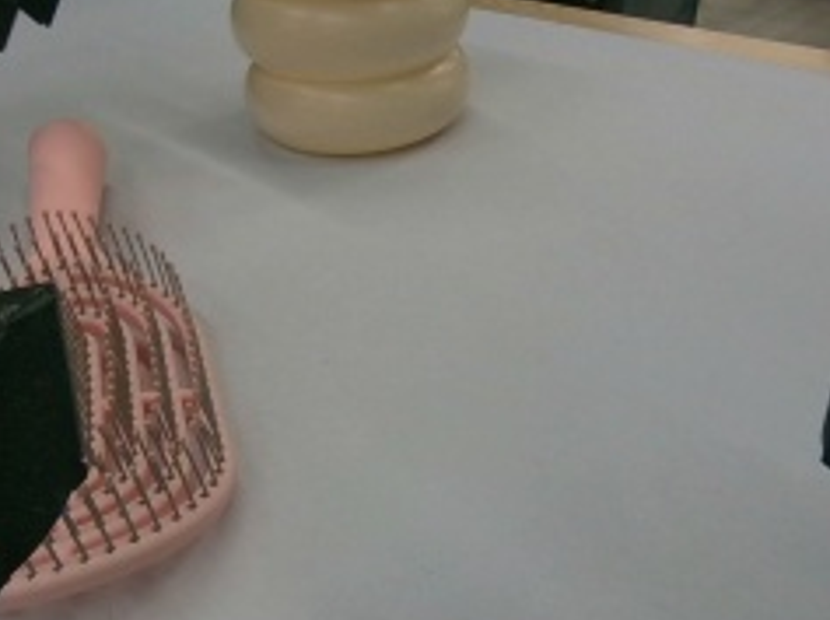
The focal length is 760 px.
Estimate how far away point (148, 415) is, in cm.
19.4
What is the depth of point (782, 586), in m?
0.152
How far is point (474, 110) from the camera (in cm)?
36.6
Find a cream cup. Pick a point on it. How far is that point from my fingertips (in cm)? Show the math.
Where the fingertips would meet: pixel (458, 366), depth ≈ 11.2 cm
Cream cup: pixel (358, 22), depth ≈ 29.1 cm
Forward = object depth - fingertip depth = 29.1 - 11.2 = 17.9 cm
Right of the fingertips ≈ -2.4 cm
Down from the fingertips ≈ -12.1 cm
Total distance = √(forward² + right² + down²) = √(17.9² + (-2.4)² + (-12.1)²) = 21.7 cm
